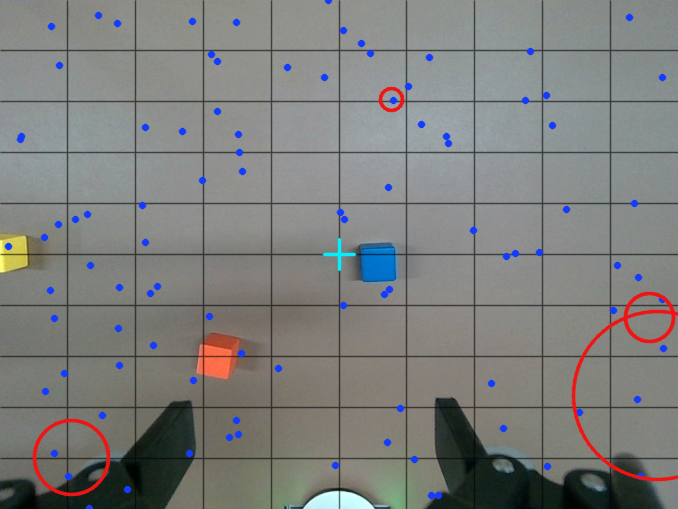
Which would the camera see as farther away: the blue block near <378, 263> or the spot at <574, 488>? the blue block near <378, 263>
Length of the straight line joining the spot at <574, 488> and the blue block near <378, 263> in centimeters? 49.5 cm
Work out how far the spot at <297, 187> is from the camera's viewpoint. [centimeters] 62.0 cm
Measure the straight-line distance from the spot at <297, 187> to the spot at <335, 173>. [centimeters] 6.1 cm
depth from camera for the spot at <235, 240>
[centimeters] 63.7 cm
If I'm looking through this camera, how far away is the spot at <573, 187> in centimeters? 60.9 cm
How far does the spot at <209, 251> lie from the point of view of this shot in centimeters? 64.1 cm
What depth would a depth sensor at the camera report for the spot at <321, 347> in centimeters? 66.5 cm
